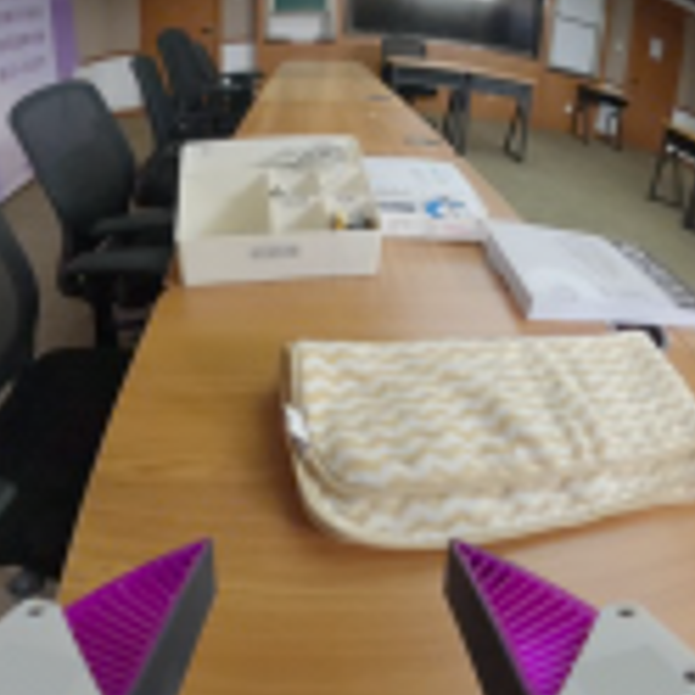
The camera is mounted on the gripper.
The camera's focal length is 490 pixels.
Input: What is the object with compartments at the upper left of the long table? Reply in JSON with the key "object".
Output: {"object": "divided storage box"}
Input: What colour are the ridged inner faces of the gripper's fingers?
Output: Bright purple
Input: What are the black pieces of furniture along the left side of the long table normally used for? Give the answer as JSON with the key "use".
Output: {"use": "sitting on"}
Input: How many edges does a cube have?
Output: A cube has 12 edges.
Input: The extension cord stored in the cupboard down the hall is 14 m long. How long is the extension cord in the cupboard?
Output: The extension cord is 14 m long.
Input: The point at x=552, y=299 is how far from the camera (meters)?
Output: approx. 0.476 m
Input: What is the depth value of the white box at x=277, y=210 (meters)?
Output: approx. 0.517 m
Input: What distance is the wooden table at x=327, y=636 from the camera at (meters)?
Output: approx. 0.231 m
